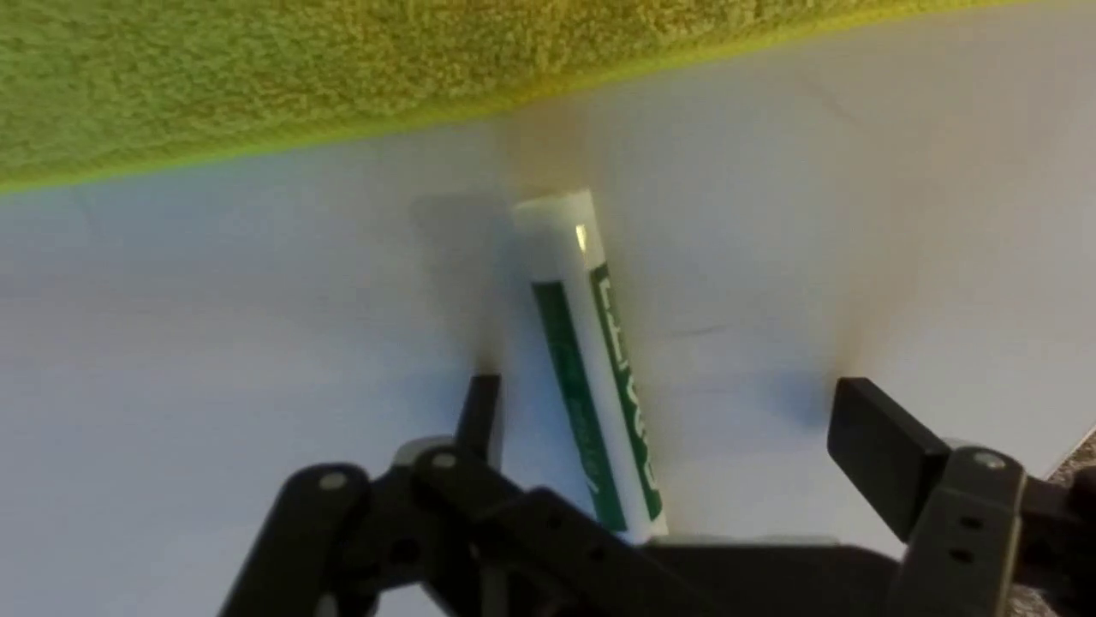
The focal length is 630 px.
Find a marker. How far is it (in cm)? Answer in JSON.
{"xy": [553, 219], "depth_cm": 14.2}
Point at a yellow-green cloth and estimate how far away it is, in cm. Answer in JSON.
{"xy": [150, 84], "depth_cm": 13.2}
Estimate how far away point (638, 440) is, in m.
0.152
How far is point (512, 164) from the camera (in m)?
0.145
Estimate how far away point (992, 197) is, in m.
0.152
